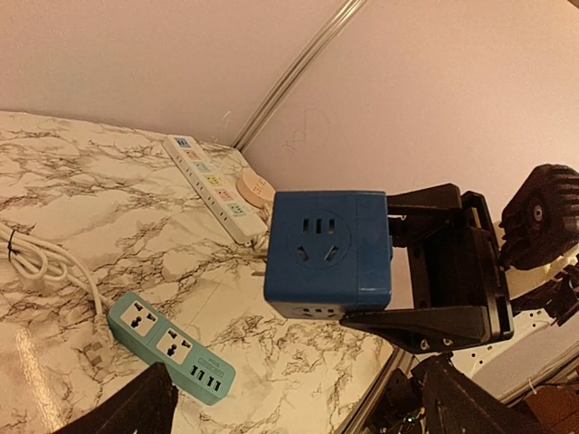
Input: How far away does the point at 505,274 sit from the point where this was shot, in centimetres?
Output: The point at 505,274 sits 16.2 cm from the camera.
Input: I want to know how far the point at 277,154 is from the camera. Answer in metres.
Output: Relative to the camera, the point at 277,154 sits at a depth of 0.856 m.
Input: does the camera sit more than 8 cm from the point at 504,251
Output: yes
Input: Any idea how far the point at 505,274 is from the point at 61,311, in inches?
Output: Taking depth into account, the point at 505,274 and the point at 61,311 are 15.9 in apart.
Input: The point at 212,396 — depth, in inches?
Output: The point at 212,396 is at a depth of 11.3 in.
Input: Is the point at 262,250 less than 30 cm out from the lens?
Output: no
